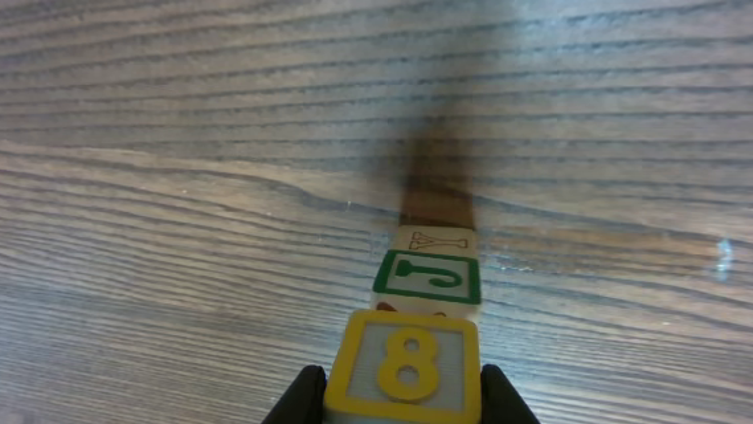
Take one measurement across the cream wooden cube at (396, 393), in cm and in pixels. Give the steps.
Physical size ≈ 2.8 cm
Edge pixels: (326, 393), (479, 393)
Apparent size = 479 - 326 = 153 px
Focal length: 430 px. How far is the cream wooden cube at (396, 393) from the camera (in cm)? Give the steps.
Distance from the camera = focal length * physical size / apparent size = 430 * 2.8 / 153 = 7.9 cm
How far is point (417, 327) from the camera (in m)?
0.09
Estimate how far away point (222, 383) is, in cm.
21.6
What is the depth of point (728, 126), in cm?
13.8
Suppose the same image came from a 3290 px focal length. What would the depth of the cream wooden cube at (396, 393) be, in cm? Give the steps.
Distance from the camera = focal length * physical size / apparent size = 3290 * 2.8 / 153 = 60.2 cm
